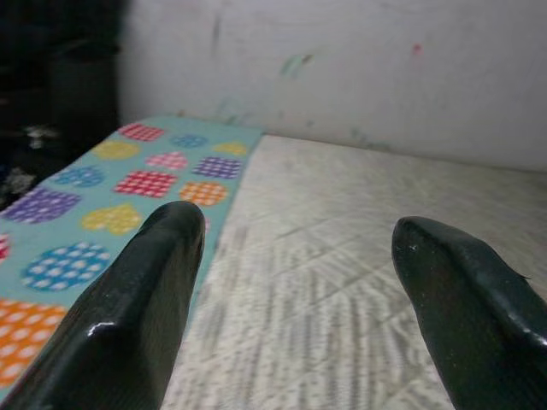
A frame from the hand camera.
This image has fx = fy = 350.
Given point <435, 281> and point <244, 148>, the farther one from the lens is point <244, 148>.
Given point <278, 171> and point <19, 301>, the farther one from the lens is point <278, 171>.
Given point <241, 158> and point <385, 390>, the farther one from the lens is point <241, 158>.
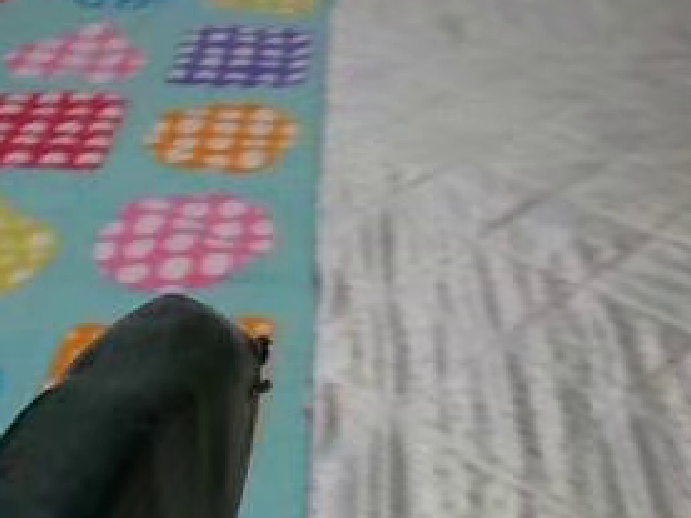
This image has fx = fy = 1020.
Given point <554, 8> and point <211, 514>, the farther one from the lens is point <554, 8>.
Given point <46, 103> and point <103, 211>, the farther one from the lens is point <46, 103>.
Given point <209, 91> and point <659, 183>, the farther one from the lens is point <209, 91>.
